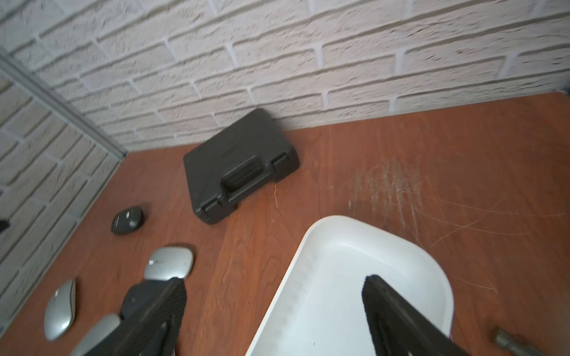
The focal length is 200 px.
**In comparison with the black case at (248, 156), is the mouse at (58, 316) positioned left or right in the photo?**
left

**From what you can see, is the black case at (248, 156) too wide to fit between fingers opened to 21 in? Return a boolean.**
false

